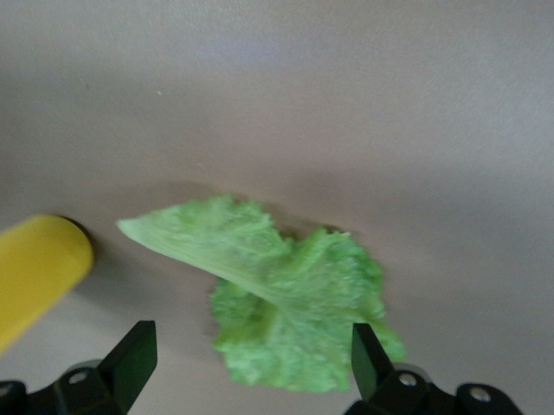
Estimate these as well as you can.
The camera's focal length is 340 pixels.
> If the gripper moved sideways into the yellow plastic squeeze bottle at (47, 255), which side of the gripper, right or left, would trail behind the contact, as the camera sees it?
right
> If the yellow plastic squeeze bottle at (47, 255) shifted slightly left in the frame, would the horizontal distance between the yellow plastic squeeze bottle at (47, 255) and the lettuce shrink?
no
